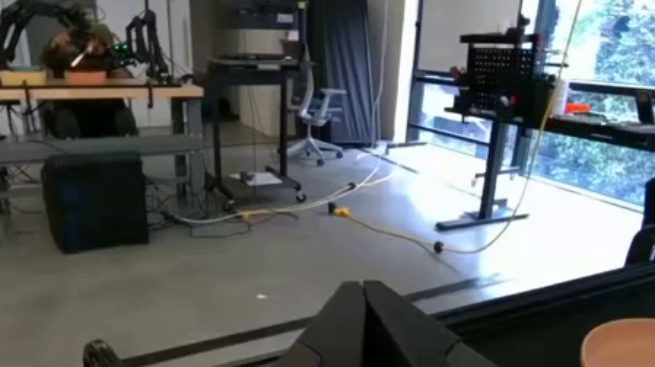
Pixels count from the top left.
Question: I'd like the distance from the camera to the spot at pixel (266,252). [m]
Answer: 2.523

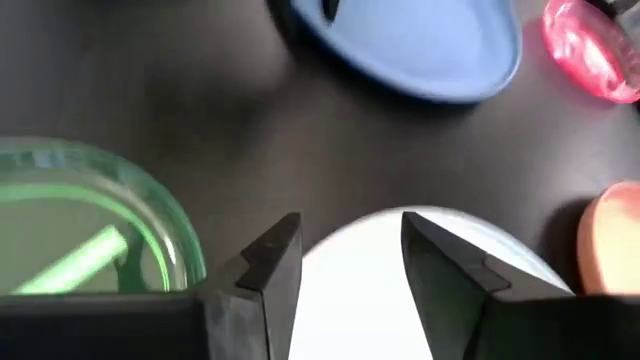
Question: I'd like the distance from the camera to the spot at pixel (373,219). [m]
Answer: 0.203

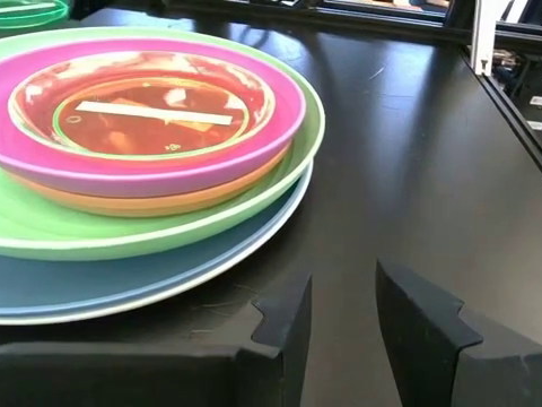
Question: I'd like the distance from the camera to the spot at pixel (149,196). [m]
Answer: 0.186

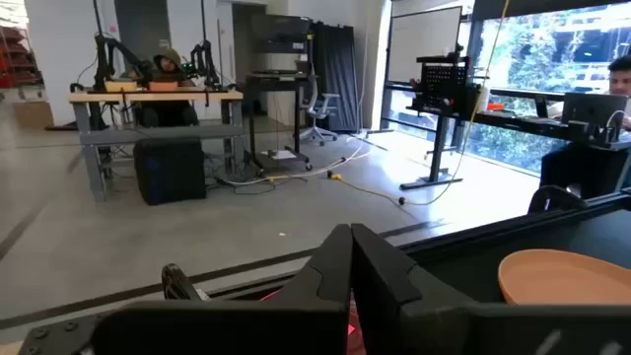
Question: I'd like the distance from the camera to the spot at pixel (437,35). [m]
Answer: 3.440

